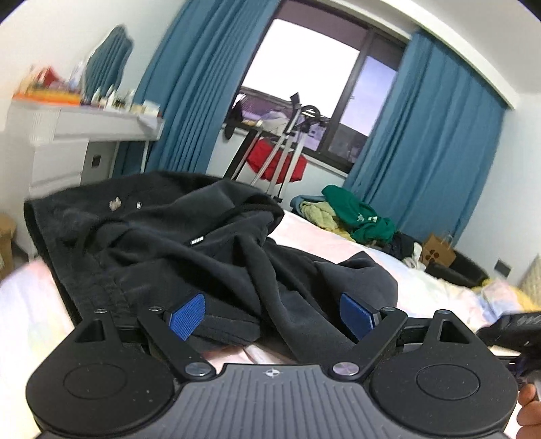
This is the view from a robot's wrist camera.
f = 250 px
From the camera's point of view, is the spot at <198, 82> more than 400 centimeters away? no
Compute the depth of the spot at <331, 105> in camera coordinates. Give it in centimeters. 194.5 centimeters
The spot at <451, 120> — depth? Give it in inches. 66.9 inches
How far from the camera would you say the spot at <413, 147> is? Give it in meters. 1.821 meters
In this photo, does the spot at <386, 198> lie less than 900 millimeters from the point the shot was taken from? no
